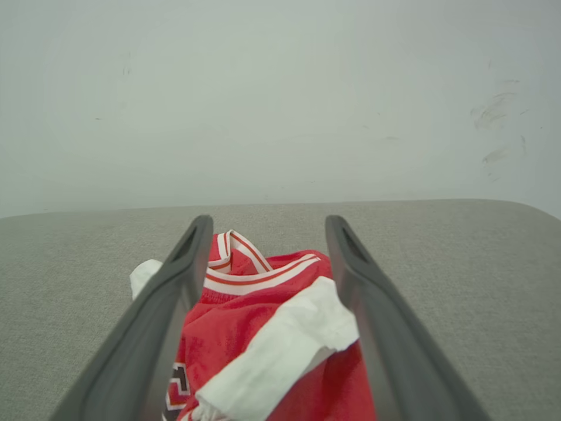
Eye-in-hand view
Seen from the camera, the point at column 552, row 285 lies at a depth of 28.7 cm.
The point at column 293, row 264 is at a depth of 27.0 cm.
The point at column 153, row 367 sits 6.2 cm from the camera.
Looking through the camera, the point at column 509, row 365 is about 21.9 cm away.
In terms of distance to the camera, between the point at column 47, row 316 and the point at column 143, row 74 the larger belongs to the point at column 143, row 74.
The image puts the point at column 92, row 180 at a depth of 71.4 cm.
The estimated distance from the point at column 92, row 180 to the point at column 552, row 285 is 89.0 cm.
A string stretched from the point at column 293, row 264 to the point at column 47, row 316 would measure 26.6 cm.
